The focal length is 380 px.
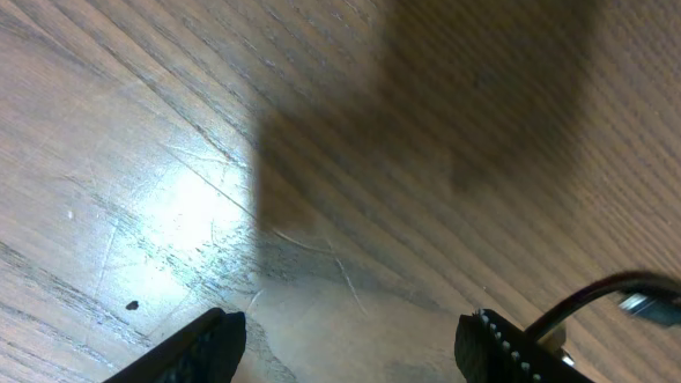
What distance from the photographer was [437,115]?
12.6 cm

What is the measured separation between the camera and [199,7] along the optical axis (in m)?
0.113

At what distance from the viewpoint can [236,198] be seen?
0.421 feet

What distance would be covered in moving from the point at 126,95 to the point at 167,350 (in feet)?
0.272

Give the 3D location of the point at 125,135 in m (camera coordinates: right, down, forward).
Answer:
(-0.068, -0.018, 0.120)

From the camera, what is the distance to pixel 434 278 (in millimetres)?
142

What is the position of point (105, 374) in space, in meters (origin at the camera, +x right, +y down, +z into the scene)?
(-0.088, 0.069, 0.141)

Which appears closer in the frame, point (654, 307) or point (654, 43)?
point (654, 43)

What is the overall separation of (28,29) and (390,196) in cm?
12.0

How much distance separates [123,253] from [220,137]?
0.053 metres

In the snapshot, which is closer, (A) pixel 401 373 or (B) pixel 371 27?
(B) pixel 371 27

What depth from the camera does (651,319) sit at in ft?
0.508

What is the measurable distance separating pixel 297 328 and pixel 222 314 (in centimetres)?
5.6

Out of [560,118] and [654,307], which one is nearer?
[560,118]

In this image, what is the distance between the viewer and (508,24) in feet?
0.397

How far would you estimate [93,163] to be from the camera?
12.2 cm

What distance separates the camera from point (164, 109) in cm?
12.0

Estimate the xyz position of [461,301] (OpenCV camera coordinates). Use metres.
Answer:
(0.048, 0.043, 0.145)

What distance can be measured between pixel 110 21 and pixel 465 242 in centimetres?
13.6

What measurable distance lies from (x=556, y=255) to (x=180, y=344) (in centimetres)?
13.6

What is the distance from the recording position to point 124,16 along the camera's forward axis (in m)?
0.112
